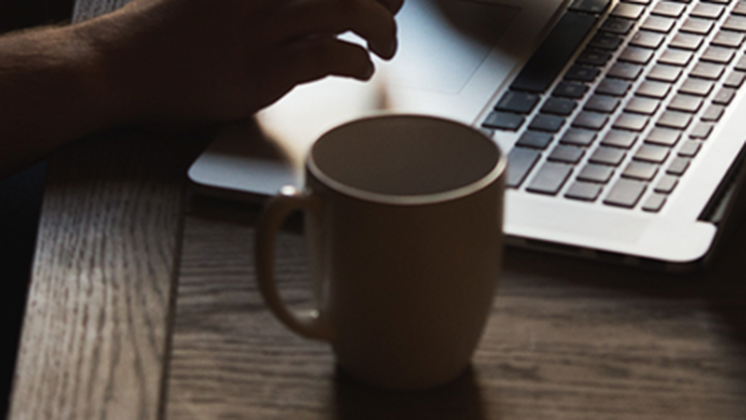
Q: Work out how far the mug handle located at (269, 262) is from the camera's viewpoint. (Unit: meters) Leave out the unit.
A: 0.899
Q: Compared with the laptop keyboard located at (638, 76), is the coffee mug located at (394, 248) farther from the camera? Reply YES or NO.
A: NO.
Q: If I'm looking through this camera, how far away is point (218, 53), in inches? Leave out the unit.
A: 43.1
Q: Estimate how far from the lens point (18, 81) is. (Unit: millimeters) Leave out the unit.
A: 1103
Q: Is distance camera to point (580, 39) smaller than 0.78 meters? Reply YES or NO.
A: NO.
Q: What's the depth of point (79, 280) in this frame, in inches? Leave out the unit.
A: 38.9
